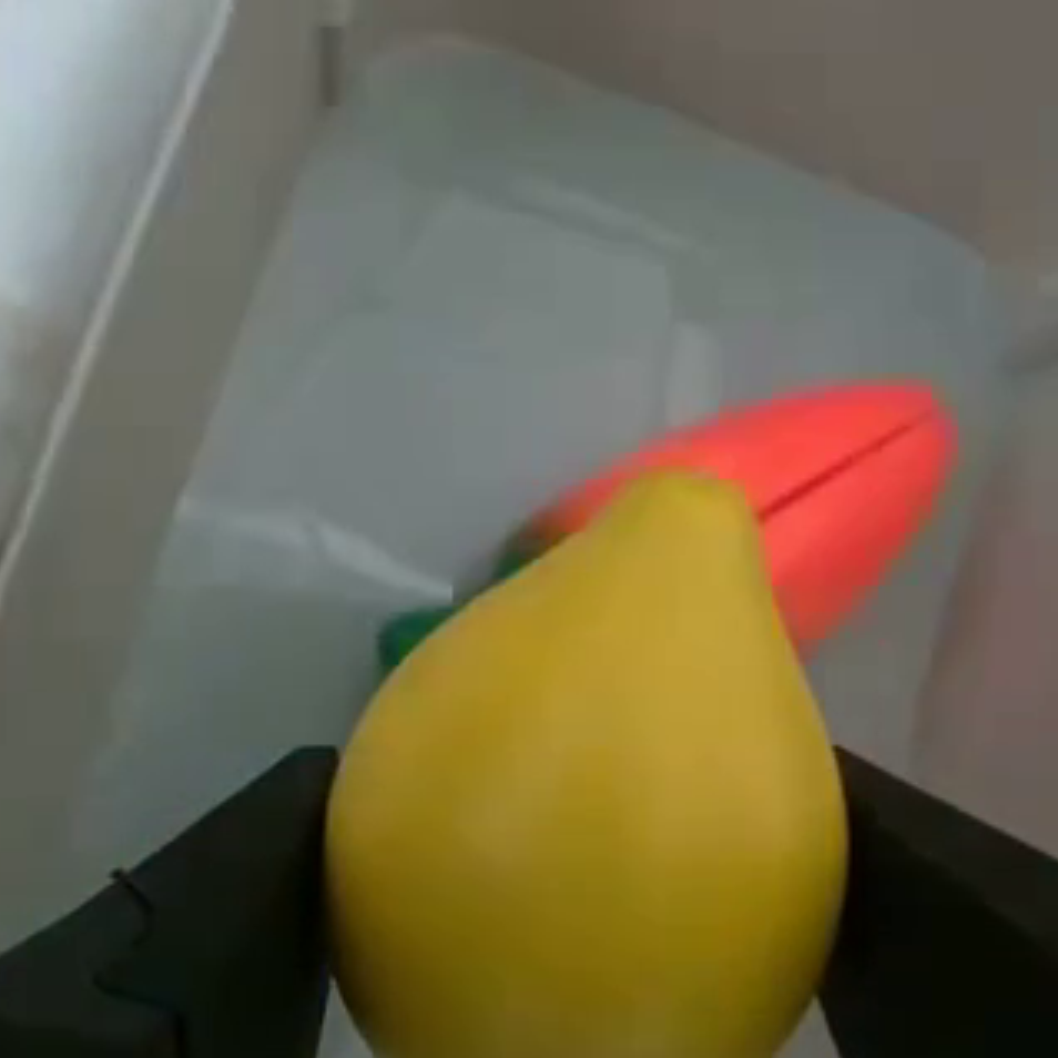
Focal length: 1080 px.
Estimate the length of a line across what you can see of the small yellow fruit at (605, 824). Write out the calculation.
Actual span ≈ 4.0 cm
Edges: (330, 919), (831, 747)
Apparent span = √((831 − 330)² + (919 − 747)²) = 530 px
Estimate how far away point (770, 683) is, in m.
0.078
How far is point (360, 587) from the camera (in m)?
0.163
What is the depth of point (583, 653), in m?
0.076
